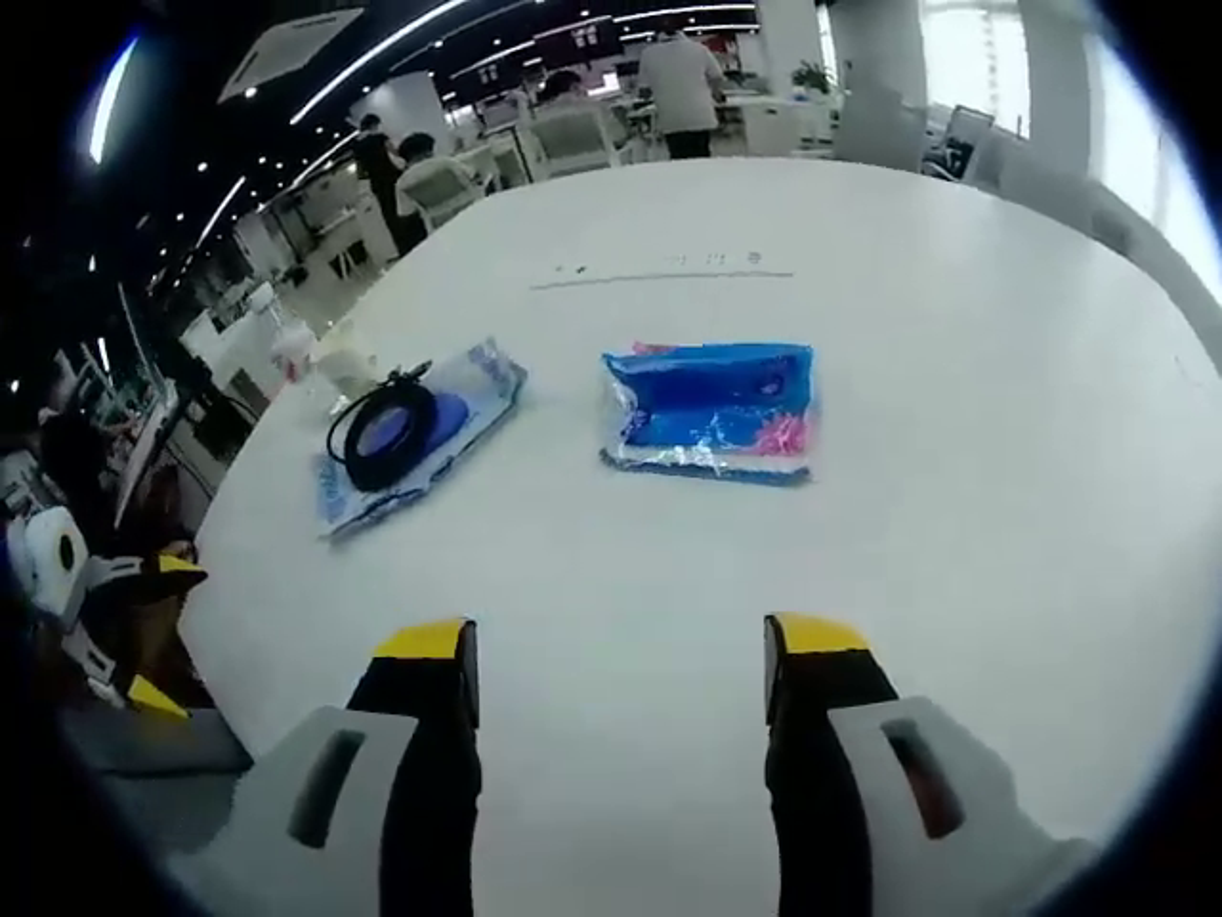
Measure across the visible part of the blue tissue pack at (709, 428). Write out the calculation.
True size ≈ 7.9 cm
Edges: (709, 344), (709, 476)
Size in the image = 476 - 344 = 132 px
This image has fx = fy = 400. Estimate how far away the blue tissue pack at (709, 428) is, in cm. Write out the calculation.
Distance from the camera = focal length · true size / size in the image = 400 · 7.9 / 132 = 23.9 cm
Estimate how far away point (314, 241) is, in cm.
355.9
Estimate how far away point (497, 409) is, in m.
0.30
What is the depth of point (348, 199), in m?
3.33
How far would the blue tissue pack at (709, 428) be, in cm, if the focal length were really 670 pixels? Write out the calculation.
Distance from the camera = focal length · true size / size in the image = 670 · 7.9 / 132 = 40.1 cm
